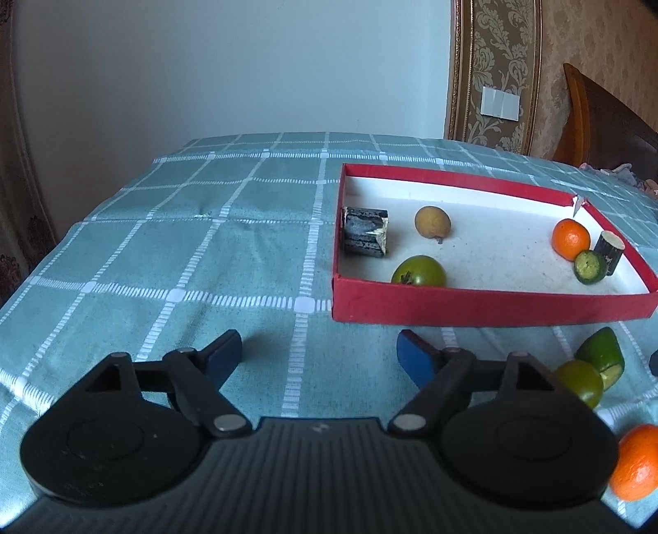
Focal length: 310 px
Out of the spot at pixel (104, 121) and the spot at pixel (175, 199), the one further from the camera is the spot at pixel (104, 121).
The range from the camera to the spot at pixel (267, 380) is 14.7 centimetres.
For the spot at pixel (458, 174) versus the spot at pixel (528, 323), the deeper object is the spot at pixel (458, 174).
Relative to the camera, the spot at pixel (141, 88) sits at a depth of 60.3 centimetres.
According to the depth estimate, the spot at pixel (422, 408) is 6.6 centimetres from the camera.
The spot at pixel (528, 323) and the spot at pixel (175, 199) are 36.3 centimetres apart.
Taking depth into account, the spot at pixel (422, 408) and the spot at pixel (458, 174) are 29.5 centimetres apart.
